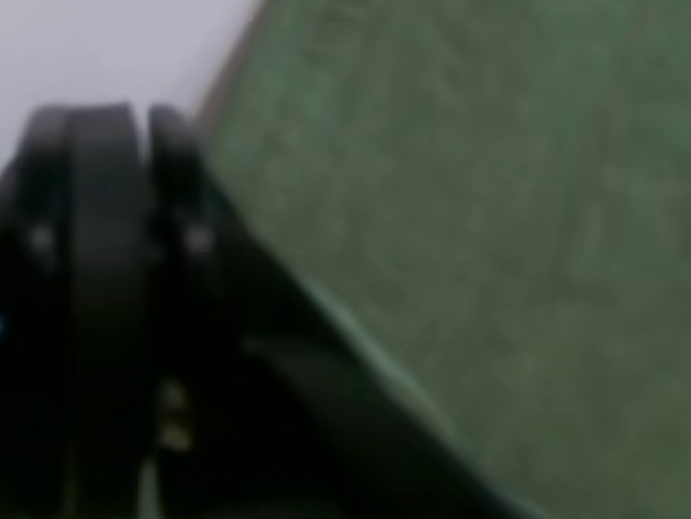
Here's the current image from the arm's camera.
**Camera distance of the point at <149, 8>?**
6.2 inches

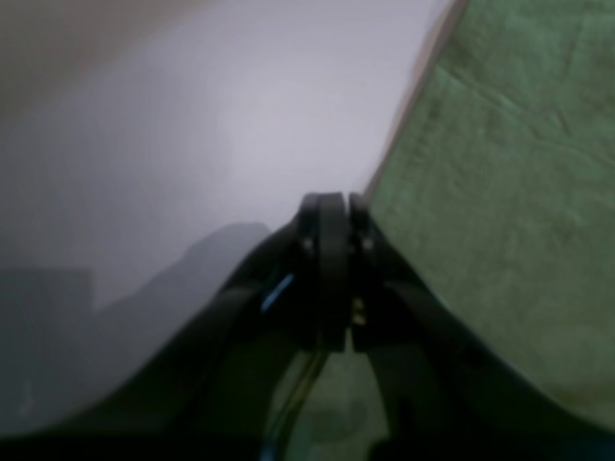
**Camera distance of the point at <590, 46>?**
6.7 inches

